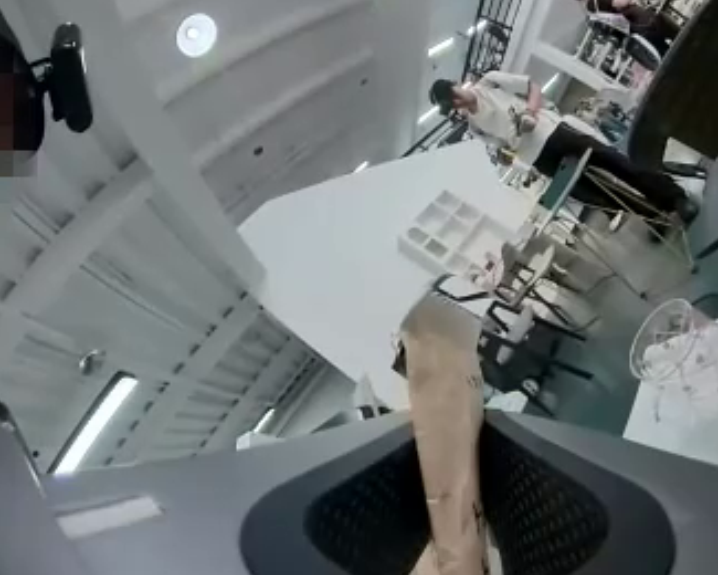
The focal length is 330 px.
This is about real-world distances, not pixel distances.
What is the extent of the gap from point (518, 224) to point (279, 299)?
288.7 centimetres

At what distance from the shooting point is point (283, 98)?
546.0 centimetres

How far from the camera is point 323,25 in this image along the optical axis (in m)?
4.846

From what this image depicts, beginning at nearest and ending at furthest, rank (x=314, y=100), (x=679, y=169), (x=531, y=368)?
(x=679, y=169) < (x=531, y=368) < (x=314, y=100)

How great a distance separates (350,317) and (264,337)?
1.609m

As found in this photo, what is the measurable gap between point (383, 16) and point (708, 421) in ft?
22.458

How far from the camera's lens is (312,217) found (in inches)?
154.11

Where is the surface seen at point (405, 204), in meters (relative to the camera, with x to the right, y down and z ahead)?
(0.548, -1.033, 4.099)

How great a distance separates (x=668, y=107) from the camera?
0.340m

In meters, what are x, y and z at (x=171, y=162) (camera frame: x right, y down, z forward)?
(-1.018, -0.615, 1.709)

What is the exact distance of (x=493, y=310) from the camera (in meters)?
2.061

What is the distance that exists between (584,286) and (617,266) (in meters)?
0.555

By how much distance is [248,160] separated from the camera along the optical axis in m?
5.864

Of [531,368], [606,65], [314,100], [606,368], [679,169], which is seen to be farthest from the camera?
[314,100]

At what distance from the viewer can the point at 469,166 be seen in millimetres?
4308

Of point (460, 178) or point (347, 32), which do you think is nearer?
point (460, 178)

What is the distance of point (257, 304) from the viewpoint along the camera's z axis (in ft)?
11.315

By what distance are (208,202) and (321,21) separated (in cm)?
466.6

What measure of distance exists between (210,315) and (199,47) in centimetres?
305.0

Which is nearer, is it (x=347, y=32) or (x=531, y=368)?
(x=531, y=368)

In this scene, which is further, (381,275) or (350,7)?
(350,7)

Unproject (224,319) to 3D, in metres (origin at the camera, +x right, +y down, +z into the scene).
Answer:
(-1.310, 0.316, 3.373)

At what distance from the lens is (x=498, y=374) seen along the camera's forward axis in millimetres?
1736
